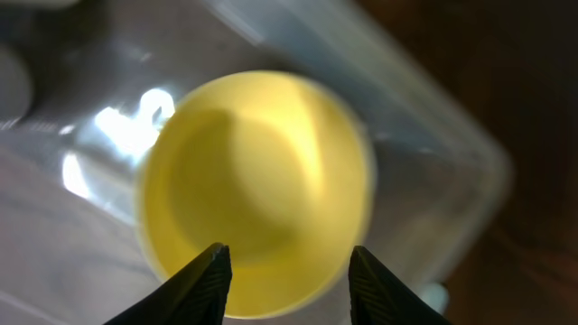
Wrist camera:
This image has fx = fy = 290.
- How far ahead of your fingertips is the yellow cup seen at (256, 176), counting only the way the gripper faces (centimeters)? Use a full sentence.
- Moving straight along its axis, the tool tip reaches the level of the yellow cup seen at (256, 176) after 9 centimeters.
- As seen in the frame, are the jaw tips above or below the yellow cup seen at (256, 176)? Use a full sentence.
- The jaw tips appear below the yellow cup seen at (256, 176) in the frame.
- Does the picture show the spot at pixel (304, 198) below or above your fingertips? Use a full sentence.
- The spot at pixel (304, 198) appears above the fingertips in the picture.
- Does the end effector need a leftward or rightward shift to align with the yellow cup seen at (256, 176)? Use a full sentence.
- To bring the tool in line with the yellow cup seen at (256, 176), nudge it left.
